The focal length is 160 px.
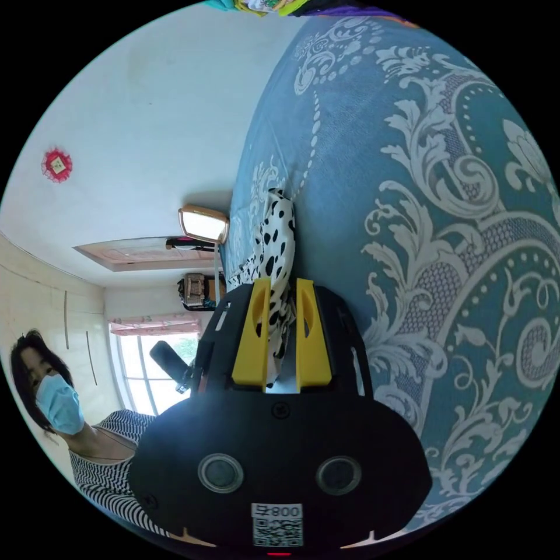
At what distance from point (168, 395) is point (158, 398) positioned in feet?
1.138

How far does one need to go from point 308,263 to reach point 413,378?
0.177 metres

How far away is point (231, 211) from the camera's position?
99.3 cm

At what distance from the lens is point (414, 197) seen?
8.1 centimetres

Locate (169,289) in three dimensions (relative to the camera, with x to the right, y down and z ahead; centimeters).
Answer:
(-261.7, 9.8, 324.9)

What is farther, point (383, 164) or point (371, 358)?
point (371, 358)

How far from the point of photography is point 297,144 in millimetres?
219

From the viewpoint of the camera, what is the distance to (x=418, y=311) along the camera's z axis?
88 millimetres

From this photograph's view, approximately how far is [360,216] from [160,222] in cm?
158.3

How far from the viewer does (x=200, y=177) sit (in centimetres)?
77.4

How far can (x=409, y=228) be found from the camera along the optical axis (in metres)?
0.090

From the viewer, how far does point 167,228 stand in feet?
4.107

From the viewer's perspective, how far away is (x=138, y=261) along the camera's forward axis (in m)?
2.047

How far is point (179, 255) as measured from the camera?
2114mm

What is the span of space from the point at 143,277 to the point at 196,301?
125.6 cm

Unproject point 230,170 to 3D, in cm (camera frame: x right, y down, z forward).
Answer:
(-29.8, -65.1, 76.9)

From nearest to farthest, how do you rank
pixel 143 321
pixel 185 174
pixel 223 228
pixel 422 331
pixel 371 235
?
pixel 422 331
pixel 371 235
pixel 185 174
pixel 223 228
pixel 143 321

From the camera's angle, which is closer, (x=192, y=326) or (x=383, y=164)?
(x=383, y=164)

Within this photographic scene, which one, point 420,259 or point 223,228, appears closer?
point 420,259

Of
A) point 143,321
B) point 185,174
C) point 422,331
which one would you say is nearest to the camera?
point 422,331

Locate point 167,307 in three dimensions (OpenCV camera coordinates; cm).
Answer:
(-264.4, 50.0, 319.6)

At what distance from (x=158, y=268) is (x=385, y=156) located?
3024mm

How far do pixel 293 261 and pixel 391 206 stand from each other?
17.4cm
